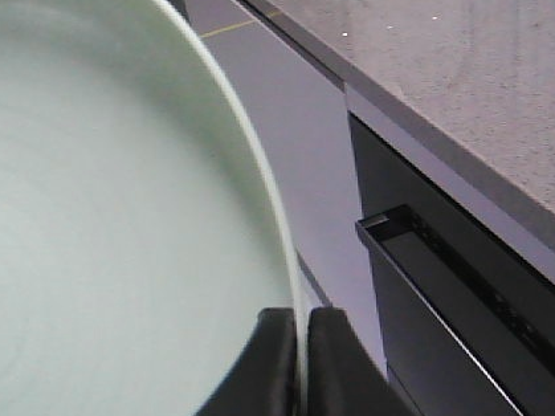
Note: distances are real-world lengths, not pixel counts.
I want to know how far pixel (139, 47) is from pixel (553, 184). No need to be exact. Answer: About 0.48 meters.
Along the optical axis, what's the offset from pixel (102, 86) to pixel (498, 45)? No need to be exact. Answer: Roughly 0.65 meters.
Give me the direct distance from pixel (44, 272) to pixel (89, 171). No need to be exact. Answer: About 0.03 meters apart.
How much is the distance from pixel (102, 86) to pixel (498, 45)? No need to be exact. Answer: Around 0.74 meters, point to point.
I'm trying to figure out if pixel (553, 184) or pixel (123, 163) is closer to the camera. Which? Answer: I'd say pixel (123, 163).
